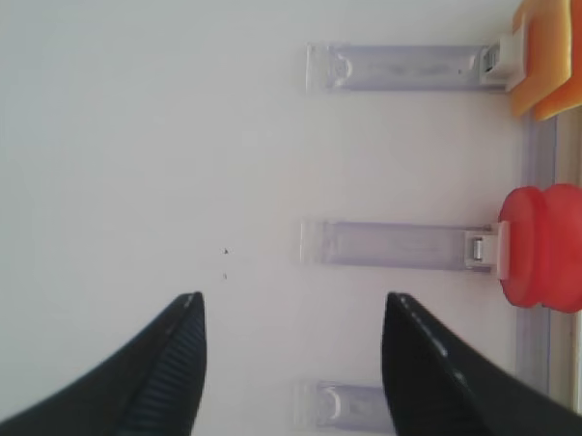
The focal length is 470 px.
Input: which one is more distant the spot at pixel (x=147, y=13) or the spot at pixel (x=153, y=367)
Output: the spot at pixel (x=147, y=13)
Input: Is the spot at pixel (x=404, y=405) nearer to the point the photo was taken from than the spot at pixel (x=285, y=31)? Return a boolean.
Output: true
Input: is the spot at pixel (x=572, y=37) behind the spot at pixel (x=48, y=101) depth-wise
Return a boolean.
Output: false
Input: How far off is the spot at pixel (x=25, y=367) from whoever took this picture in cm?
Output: 40.9 centimeters
